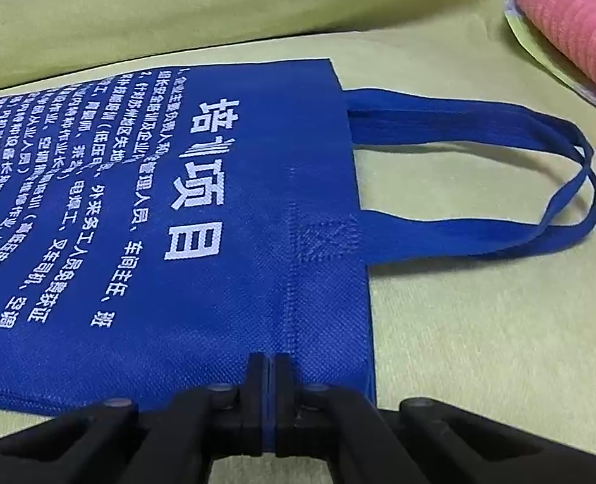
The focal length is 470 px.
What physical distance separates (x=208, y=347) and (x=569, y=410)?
5.17 inches

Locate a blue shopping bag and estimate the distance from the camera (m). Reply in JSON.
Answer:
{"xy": [107, 252], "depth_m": 0.171}

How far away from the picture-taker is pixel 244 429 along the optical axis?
89mm

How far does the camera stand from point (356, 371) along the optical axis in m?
0.14

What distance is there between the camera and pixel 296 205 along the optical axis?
0.18 meters

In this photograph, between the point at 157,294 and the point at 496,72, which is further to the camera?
the point at 496,72

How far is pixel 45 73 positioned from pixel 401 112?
1.484 ft

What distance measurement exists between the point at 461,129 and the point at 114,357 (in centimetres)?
21.1

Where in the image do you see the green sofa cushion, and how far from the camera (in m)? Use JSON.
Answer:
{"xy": [504, 353], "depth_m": 0.164}

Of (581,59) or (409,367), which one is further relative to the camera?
(581,59)

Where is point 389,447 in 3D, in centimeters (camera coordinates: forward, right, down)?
(7.1, 1.5, 3.4)

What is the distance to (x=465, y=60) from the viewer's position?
16.92 inches

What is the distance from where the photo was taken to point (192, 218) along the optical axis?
0.584 ft

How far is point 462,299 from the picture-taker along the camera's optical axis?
7.25 inches

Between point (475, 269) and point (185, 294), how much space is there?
12.4cm

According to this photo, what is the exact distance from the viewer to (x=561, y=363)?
15.8 cm

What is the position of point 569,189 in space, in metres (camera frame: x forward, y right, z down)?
(0.212, 0.141, -0.028)

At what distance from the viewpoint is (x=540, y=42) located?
1.434 feet

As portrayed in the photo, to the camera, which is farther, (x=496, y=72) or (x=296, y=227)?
(x=496, y=72)
